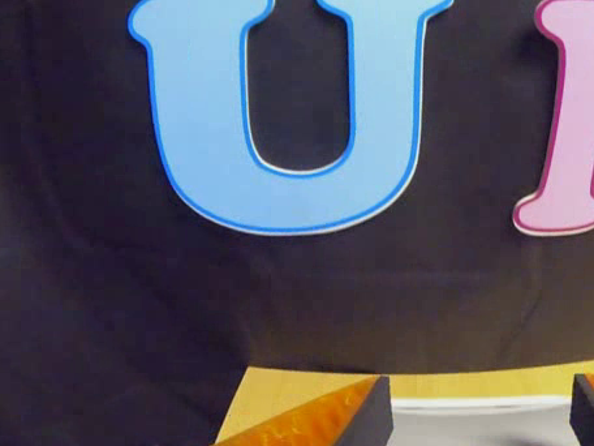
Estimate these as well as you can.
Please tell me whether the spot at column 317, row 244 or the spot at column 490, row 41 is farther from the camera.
The spot at column 317, row 244 is further away.
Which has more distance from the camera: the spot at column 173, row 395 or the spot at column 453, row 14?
The spot at column 173, row 395 sits farther back.
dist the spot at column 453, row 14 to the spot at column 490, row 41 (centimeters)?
4.7 centimetres
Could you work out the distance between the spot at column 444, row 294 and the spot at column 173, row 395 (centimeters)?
My estimate is 57.8 centimetres.
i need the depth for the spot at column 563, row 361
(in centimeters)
52.6 centimetres.
